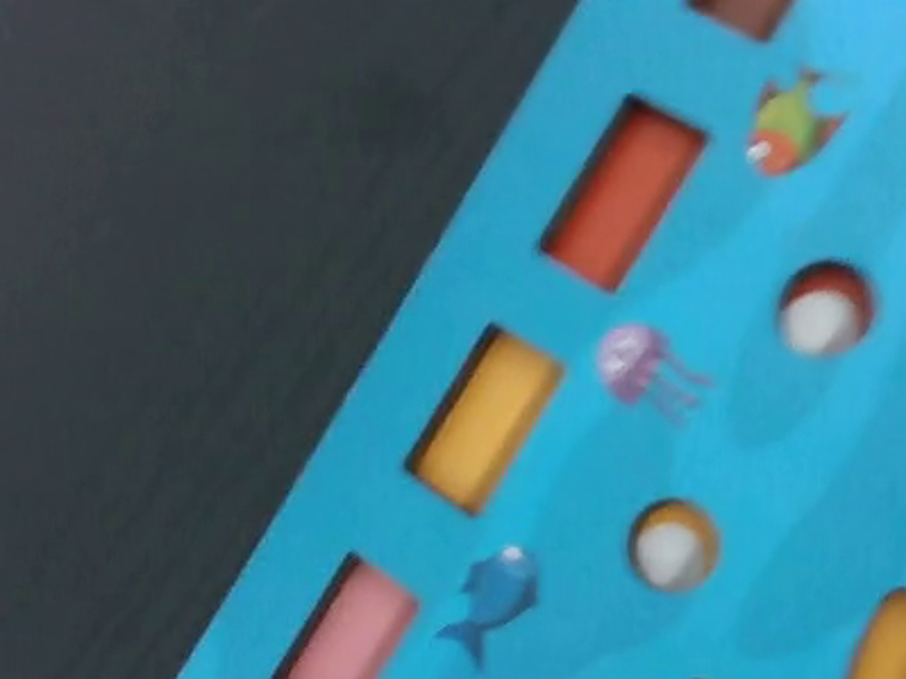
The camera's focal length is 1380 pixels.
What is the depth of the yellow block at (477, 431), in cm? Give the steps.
Real span ≈ 2.3 cm
Endpoints: (441, 493), (529, 345)
Span in pixels = √((529 - 441)² + (493 - 345)²) = 172 px
Distance = focal length · real span / span in pixels = 1380 · 2.3 / 172 = 18.5 cm
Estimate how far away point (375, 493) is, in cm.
18.7
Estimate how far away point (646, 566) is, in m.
0.175
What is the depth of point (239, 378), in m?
0.212
